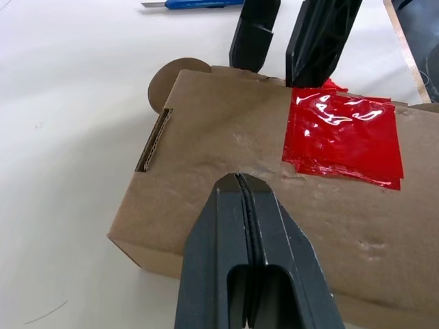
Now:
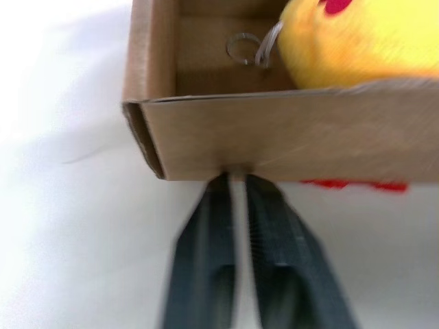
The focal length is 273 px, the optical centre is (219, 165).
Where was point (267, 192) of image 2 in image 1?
on the gripper
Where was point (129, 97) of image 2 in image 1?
moved
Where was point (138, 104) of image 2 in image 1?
moved
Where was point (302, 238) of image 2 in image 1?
on the gripper
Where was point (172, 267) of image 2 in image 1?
on the gripper
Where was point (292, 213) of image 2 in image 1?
on the gripper
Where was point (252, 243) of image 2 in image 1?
on the gripper
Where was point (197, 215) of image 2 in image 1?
on the gripper
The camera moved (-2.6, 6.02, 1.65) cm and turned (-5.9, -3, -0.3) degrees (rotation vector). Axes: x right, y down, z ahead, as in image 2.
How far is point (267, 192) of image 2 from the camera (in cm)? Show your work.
In image 1: it moves with the camera, so can't triangulate
Depth: about 7.6 cm
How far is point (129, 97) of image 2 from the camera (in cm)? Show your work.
In image 1: it moved, so can't triangulate
Depth: about 6.0 cm
